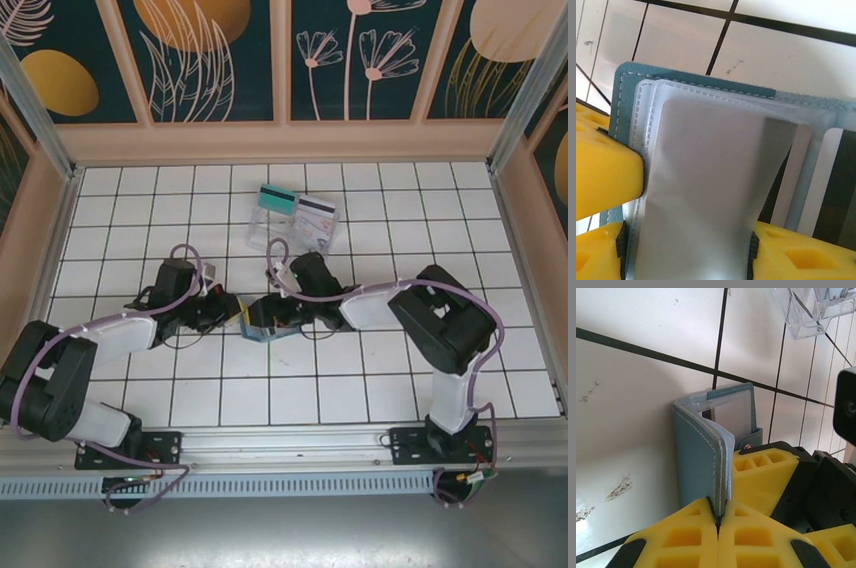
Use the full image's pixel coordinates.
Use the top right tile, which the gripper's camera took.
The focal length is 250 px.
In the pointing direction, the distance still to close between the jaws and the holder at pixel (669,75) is 1.4 cm.
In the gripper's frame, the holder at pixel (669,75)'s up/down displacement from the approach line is 5.6 cm up.
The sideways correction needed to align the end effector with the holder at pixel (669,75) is 0.6 cm to the left.
